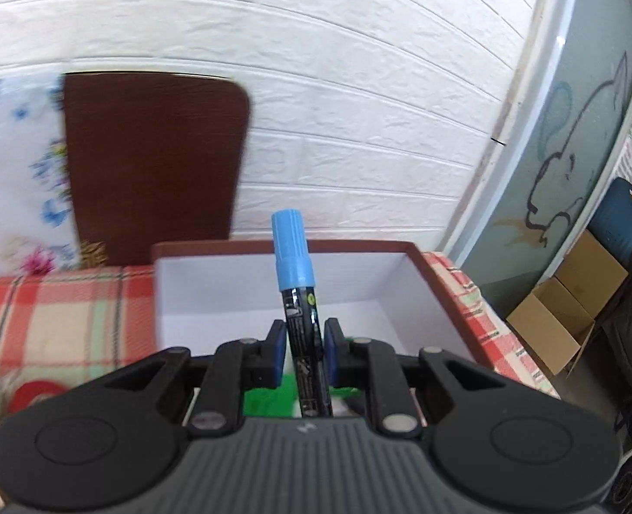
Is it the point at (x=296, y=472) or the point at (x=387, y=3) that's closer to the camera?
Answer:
The point at (x=296, y=472)
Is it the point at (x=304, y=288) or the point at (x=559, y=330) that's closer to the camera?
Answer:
The point at (x=304, y=288)
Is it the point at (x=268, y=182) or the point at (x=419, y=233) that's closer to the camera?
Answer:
The point at (x=268, y=182)
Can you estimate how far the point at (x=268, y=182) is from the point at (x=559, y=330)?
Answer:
1.102 m
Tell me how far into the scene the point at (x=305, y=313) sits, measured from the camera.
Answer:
0.132 m
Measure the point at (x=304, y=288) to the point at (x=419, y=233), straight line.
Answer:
0.555 m
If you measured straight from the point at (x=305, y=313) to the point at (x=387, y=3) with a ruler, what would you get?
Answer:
0.397 m
